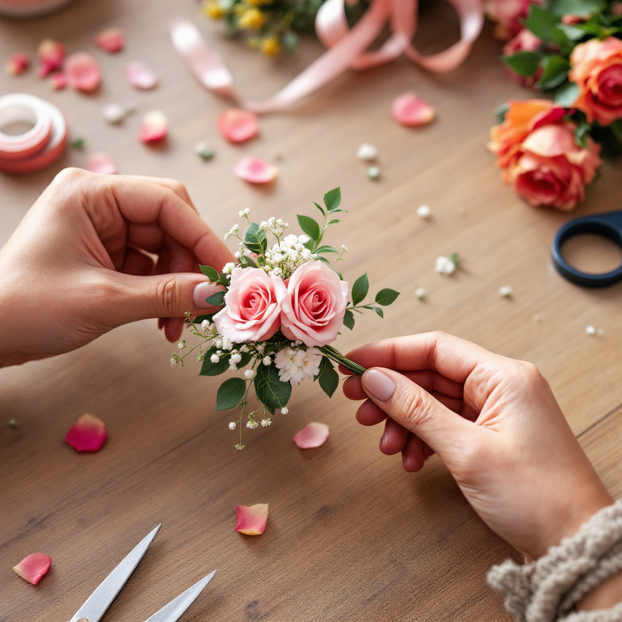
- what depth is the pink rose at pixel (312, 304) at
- Roughly 17.9 in.
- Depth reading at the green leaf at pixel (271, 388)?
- Roughly 18.8 in.
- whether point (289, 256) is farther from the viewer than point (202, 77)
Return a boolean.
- False
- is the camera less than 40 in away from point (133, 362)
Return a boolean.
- True
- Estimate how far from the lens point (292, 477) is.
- Roughly 20.7 in.
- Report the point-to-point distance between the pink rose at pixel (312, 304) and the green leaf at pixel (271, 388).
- Roughly 2.2 in.
